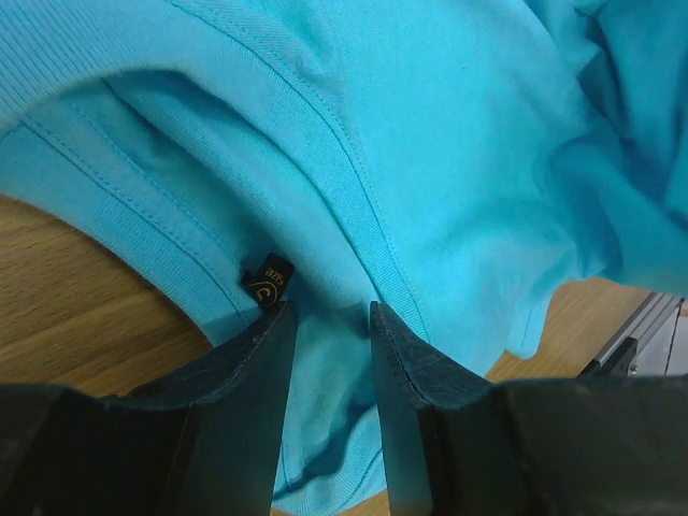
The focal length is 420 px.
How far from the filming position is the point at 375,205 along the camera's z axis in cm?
15.1

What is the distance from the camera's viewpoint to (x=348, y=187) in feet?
0.462

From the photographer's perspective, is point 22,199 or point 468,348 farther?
point 468,348

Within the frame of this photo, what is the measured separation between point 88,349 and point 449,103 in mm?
154

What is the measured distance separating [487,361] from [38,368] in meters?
0.189

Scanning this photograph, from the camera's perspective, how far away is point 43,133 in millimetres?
89

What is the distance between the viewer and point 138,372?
122 mm

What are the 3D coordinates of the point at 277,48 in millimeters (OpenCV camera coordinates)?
(-19, -58, 113)

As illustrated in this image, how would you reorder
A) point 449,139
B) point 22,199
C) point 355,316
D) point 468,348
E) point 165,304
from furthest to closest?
point 468,348, point 449,139, point 355,316, point 165,304, point 22,199

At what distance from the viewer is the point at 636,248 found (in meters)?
0.213

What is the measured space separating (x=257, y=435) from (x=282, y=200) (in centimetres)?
6.4

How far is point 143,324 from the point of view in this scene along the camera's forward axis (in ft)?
0.393

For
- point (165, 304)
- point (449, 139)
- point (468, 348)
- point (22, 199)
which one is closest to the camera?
point (22, 199)

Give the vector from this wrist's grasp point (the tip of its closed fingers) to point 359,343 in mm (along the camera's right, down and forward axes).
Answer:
(11, 14, 10)

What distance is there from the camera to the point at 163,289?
4.56 inches

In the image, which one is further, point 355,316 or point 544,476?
point 355,316

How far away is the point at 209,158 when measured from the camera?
0.352 ft

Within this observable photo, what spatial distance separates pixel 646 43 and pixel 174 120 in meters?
0.211

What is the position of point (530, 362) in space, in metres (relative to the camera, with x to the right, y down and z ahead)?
(0.137, 0.074, 0.313)

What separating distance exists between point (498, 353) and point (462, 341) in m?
0.040

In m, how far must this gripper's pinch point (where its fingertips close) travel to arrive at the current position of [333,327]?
0.007

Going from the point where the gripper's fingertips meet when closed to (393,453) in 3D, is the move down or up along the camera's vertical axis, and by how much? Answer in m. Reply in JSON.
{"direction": "down", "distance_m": 0.024}

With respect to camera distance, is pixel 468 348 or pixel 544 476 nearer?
pixel 544 476

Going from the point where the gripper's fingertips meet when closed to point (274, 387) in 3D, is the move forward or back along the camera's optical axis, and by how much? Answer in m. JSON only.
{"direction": "back", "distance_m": 0.030}

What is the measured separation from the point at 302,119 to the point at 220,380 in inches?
3.12

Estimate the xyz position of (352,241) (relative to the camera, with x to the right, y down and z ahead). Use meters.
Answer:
(0.002, -0.008, 0.145)

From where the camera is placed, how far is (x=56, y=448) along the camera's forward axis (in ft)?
0.118
